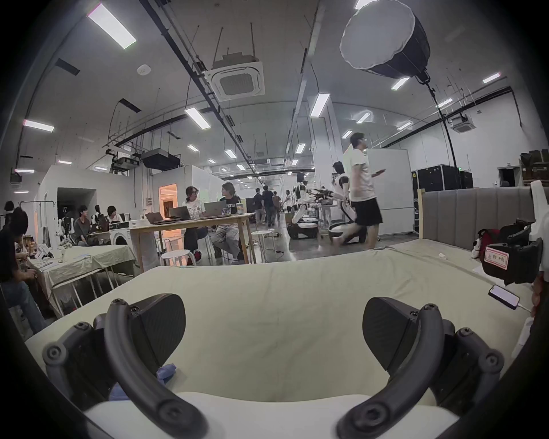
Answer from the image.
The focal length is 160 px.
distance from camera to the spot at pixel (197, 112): 3.18 m.
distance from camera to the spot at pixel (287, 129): 7.28 m.
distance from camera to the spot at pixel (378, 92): 4.01 m.
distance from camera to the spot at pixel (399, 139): 5.73 m.
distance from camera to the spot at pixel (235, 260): 2.61 m.
